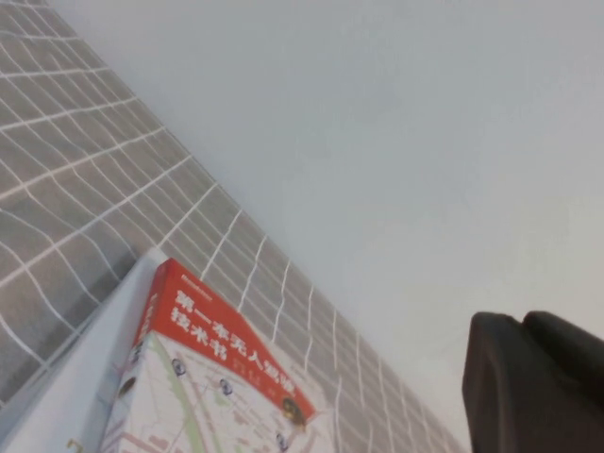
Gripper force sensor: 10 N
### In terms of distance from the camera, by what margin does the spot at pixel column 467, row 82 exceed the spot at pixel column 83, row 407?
39.9 centimetres

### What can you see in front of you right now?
I see a book with a red and white cover and Chinese writing on it, lying on a grey-brown surface with pale lines, with a plain grey area behind and a dark shape at the right edge.

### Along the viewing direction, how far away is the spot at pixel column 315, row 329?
67.1 centimetres

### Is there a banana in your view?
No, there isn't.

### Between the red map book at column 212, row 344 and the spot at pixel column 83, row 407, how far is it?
11.8 centimetres

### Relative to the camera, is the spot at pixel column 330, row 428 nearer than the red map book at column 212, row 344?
no

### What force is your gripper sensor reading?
My gripper force sensor is reading 10 newtons.

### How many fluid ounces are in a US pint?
There are 16 US fluid ounces in a US pint.

